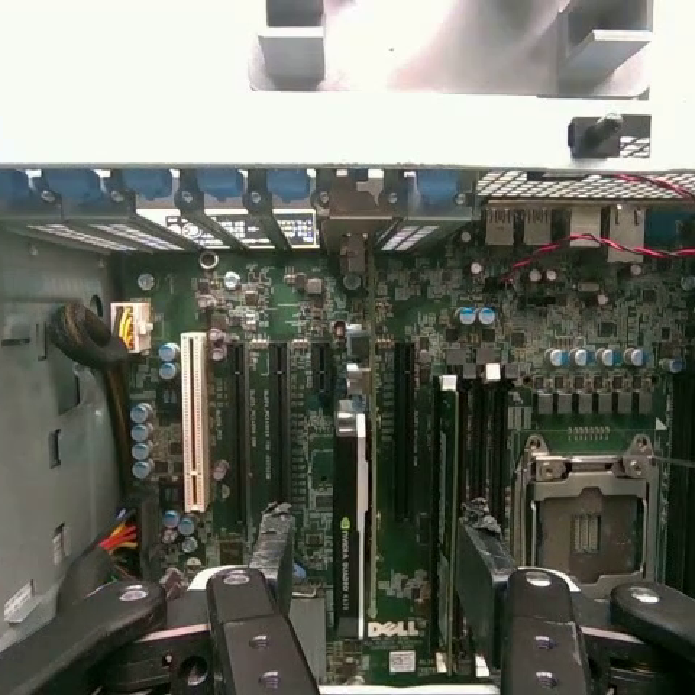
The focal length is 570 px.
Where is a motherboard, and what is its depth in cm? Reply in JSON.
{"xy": [426, 433], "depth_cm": 28.7}
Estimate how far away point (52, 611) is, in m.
0.216
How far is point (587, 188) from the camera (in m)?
0.224
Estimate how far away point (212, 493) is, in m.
0.284
